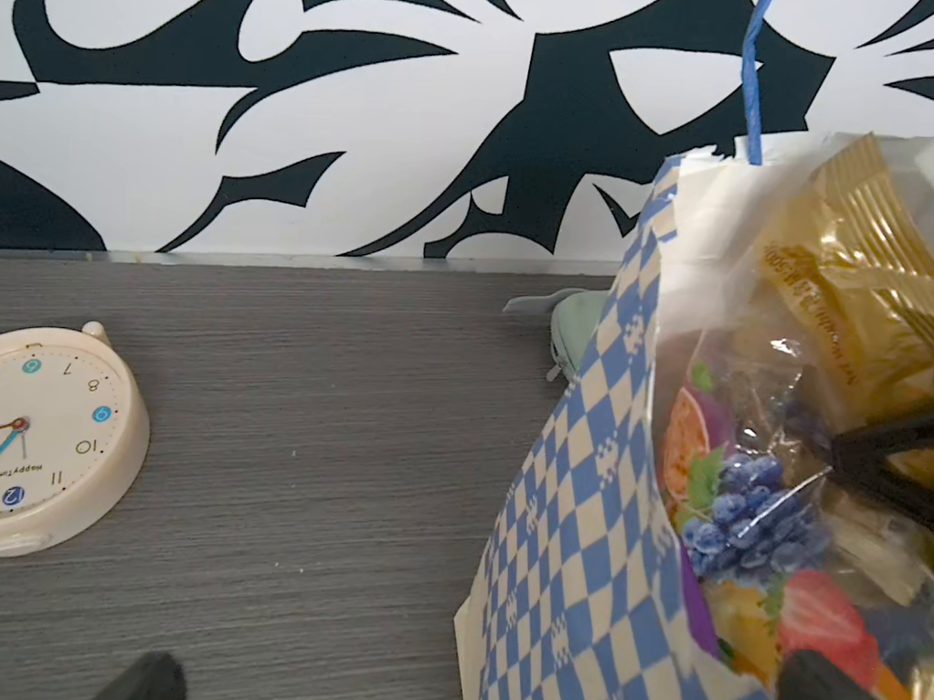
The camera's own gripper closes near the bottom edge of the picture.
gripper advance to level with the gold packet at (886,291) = 4 inches
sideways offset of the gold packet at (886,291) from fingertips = right: 5 inches
